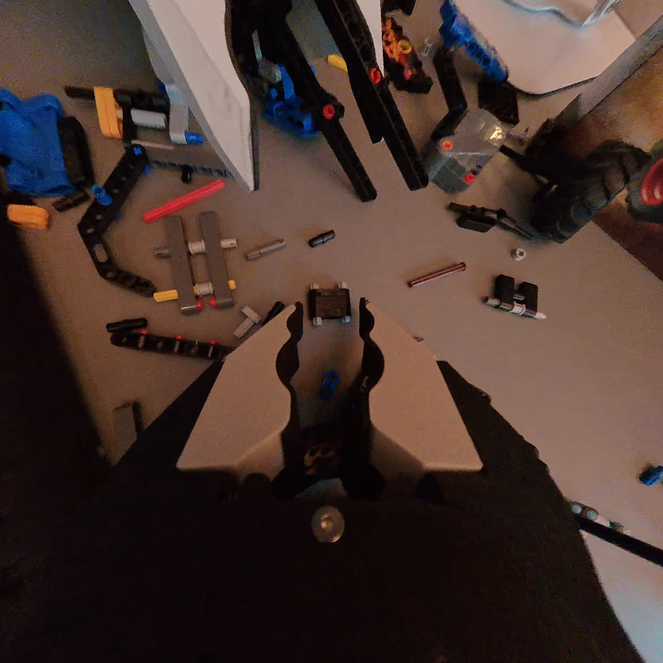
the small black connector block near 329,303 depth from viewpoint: 15 centimeters
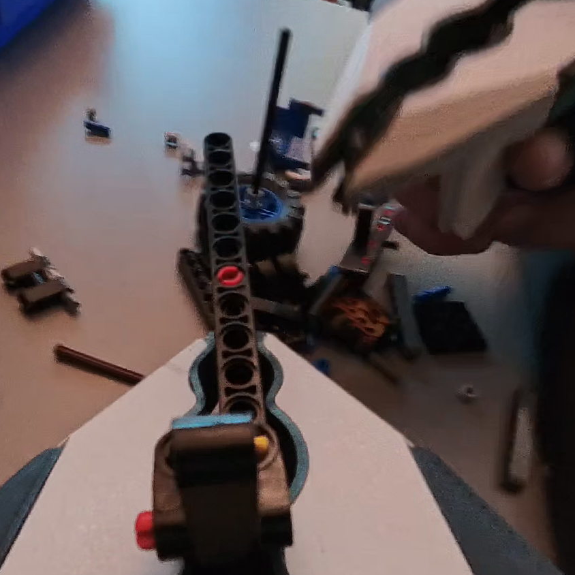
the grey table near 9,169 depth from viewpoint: 31 centimeters
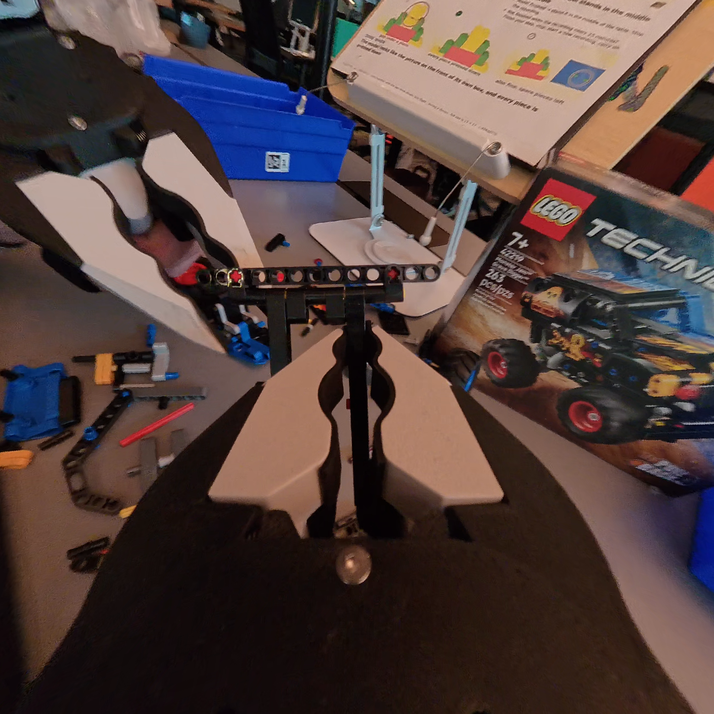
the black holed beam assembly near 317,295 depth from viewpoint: 12 centimeters
